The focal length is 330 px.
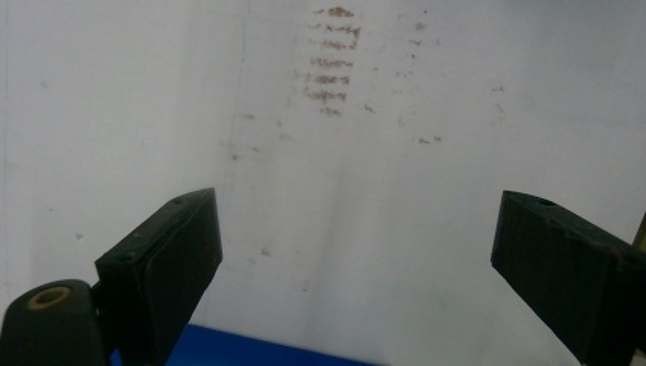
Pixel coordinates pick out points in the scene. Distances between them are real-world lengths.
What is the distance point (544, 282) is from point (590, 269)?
1.4cm

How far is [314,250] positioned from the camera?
25.3 cm

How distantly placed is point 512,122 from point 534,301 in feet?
0.591

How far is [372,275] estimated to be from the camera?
9.97 inches

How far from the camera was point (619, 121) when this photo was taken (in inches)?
8.71

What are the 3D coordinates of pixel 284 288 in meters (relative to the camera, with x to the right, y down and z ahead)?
(-0.031, 0.083, 0.261)

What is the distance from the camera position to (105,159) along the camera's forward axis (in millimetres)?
255

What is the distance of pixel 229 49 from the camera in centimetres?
23.4

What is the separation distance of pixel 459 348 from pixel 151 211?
265 mm

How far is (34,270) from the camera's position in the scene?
0.278 metres

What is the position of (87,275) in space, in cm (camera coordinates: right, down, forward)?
(-19.7, 7.7, 27.4)

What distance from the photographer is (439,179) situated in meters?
0.237

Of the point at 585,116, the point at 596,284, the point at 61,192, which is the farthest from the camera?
the point at 61,192

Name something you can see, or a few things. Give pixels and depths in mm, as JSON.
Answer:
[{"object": "white sheet", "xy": [358, 189], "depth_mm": 243}]

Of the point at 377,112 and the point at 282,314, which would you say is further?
the point at 282,314

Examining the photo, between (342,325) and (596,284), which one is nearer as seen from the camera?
(596,284)

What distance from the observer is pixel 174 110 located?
24.4 centimetres

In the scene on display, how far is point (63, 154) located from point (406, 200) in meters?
0.267
